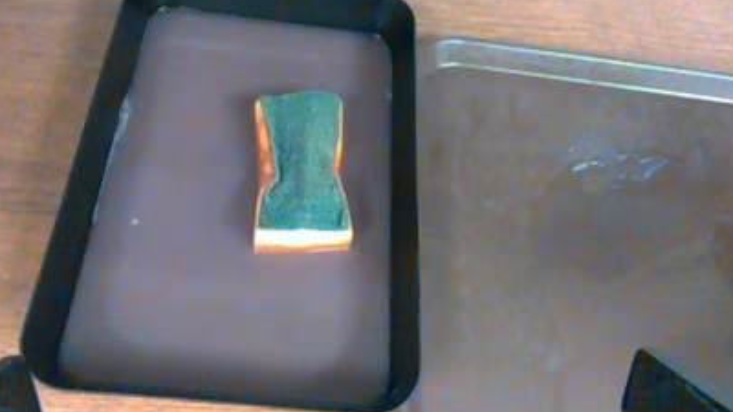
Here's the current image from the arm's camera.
Can you tell how far the sponge is from the camera? Measure in centimetres.

Maybe 32.9 centimetres.

Judging by the image, how wide do you think the sponge is? Measure in centimetres.

Approximately 4.6 centimetres.

